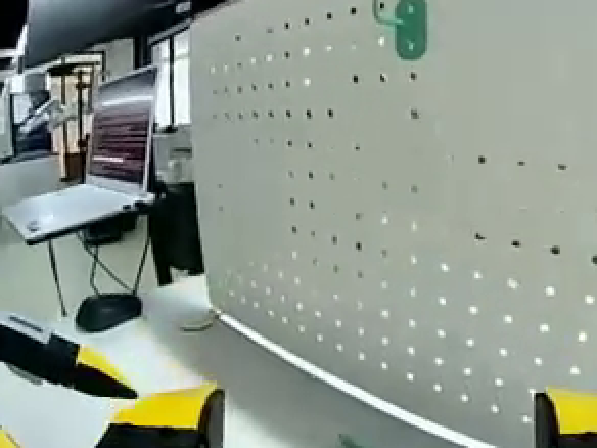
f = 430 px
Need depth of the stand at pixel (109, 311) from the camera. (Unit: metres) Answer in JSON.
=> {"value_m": 0.542}
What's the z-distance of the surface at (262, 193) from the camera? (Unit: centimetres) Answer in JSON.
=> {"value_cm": 42.2}
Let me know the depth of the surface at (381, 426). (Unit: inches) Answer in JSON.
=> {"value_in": 13.4}
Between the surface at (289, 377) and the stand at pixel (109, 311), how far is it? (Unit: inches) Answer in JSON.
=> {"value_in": 10.9}
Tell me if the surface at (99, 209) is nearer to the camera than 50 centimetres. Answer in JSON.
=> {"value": false}
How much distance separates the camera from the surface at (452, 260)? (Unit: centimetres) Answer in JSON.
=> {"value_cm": 27.6}
